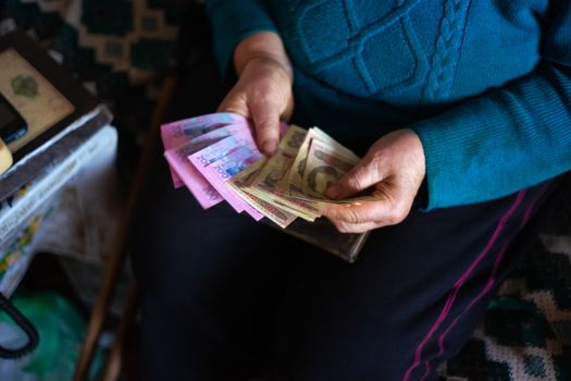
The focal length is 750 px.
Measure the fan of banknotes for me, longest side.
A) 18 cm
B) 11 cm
A) 18 cm
